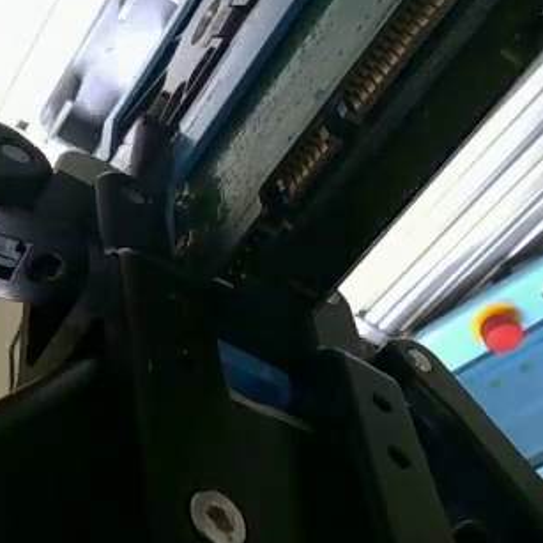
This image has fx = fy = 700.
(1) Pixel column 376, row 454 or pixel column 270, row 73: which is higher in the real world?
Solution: pixel column 376, row 454
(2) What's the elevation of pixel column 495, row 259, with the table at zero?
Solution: 0.0 cm
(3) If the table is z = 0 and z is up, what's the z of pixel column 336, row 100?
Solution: 37.3 cm
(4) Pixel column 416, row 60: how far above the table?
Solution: 37.6 cm
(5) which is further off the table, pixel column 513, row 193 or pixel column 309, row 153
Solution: pixel column 309, row 153
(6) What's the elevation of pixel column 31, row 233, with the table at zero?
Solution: 38.3 cm
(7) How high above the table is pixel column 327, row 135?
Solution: 37.5 cm
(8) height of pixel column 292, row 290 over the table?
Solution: 38.1 cm
